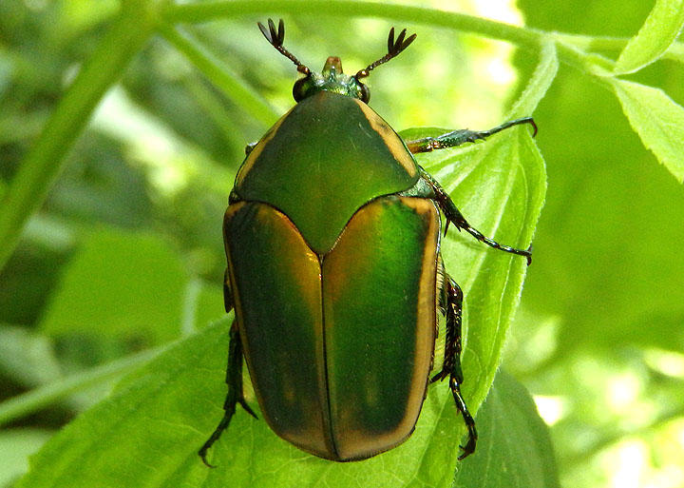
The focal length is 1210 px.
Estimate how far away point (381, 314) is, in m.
0.064
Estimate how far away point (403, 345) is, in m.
0.064
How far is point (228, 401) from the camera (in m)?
0.063
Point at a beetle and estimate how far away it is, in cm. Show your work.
Pixel: (339, 270)
Endpoints: (335, 57), (343, 460)
Apparent span = sqrt((343 - 335)**2 + (460 - 57)**2) = 403 px
Real span ~ 2.2 cm
Depth = focal length * real span / apparent span = 1210 * 2.2 / 403 = 6.6 cm
